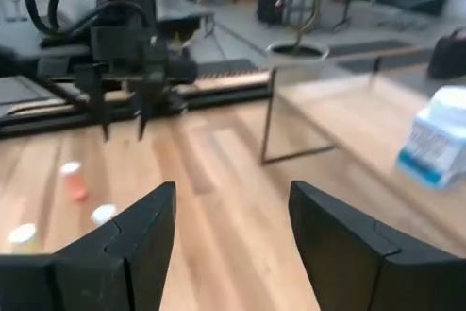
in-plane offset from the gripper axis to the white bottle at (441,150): 0.194 metres to the right; 0.043 metres down.
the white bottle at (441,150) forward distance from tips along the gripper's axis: 0.147 metres.
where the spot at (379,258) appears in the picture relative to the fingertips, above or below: Below.
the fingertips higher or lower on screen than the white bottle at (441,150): Lower.
